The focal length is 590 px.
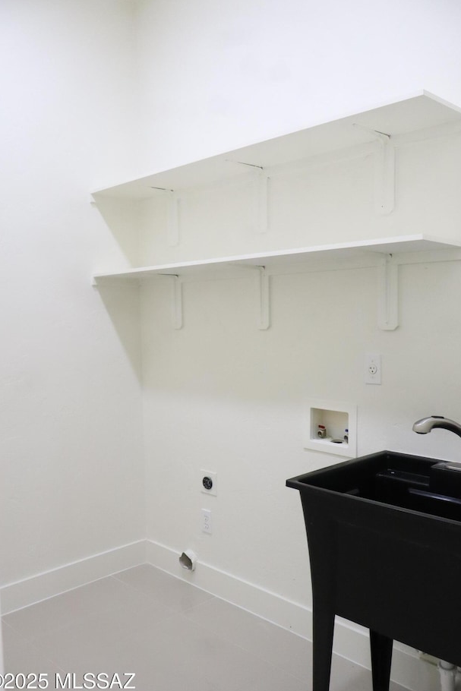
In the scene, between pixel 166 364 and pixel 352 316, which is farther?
pixel 166 364

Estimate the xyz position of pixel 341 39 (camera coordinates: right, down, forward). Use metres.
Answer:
(0.40, -1.10, 2.14)

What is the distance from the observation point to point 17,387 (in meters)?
2.62

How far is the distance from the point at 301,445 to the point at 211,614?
864 mm

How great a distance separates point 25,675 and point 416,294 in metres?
1.93

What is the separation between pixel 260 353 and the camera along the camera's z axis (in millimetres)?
2494

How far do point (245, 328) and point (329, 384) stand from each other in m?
0.49

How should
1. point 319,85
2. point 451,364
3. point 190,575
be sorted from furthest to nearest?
point 190,575
point 319,85
point 451,364

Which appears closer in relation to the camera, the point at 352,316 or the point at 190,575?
the point at 352,316

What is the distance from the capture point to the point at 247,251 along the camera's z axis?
2531mm

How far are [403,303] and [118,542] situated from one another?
1.90 meters

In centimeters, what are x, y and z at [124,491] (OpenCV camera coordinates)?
(-54, 75, 302)

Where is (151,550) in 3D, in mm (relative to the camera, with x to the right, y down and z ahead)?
(-410, 1062, 3063)

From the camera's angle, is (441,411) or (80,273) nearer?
(441,411)

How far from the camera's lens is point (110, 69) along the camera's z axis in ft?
9.57

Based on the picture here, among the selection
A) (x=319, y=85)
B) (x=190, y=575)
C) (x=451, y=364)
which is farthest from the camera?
(x=190, y=575)

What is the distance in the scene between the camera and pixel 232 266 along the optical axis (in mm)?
2440

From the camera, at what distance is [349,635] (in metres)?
2.18

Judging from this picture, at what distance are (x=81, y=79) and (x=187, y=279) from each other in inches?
42.0

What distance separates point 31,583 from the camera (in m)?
2.66

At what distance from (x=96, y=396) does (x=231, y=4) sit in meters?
1.86

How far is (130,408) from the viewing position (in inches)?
120

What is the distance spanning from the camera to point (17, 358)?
2621 mm
